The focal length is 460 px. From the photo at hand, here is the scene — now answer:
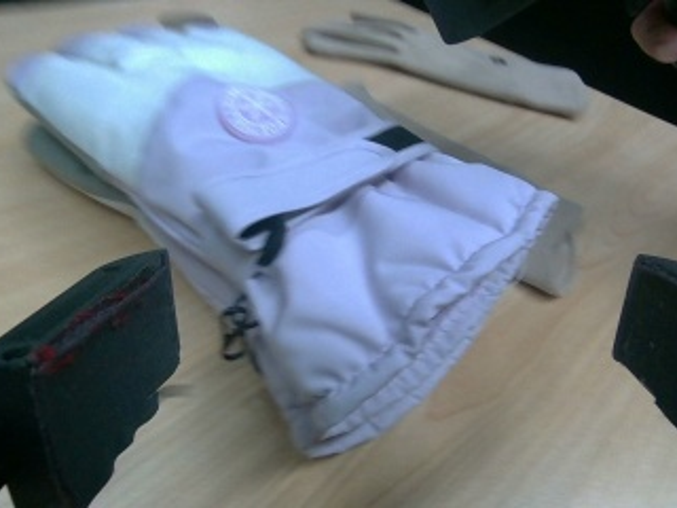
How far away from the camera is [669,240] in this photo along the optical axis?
26.4cm

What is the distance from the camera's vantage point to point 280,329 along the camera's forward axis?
13.0cm

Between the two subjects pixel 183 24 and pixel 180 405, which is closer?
pixel 180 405

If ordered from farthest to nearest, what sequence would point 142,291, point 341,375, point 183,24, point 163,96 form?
1. point 183,24
2. point 163,96
3. point 341,375
4. point 142,291

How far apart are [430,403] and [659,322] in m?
0.110

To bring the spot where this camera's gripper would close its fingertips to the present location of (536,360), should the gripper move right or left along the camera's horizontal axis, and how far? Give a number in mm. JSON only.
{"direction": "right", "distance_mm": 72}

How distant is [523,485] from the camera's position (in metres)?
0.157

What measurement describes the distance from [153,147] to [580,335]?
0.662 feet

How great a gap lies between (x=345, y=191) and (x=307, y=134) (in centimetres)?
4.8

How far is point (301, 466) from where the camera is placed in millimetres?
154

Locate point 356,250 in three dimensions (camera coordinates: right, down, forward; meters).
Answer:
(0.006, -0.001, 0.140)

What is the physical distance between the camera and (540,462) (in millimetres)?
163

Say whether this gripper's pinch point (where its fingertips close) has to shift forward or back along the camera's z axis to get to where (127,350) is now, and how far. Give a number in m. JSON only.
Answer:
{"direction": "back", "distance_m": 0.044}

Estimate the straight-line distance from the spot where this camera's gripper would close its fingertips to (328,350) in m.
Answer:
0.027

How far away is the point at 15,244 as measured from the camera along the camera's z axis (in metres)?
0.212

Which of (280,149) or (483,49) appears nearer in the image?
(280,149)

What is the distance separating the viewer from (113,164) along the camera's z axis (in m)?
0.192

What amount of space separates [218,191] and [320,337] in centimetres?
5.5

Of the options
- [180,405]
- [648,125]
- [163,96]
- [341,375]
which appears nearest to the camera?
[341,375]

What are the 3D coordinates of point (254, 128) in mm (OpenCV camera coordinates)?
(-33, -49, 181)

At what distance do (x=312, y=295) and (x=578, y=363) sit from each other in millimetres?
134

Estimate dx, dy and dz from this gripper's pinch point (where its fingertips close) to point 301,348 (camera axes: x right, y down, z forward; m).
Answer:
(-0.023, 0.018, 0.013)

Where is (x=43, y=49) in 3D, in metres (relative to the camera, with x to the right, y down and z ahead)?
(-0.224, -0.155, 0.354)

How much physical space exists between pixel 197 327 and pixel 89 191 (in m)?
0.093

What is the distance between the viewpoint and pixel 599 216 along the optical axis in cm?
27.5

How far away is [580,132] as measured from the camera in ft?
1.154
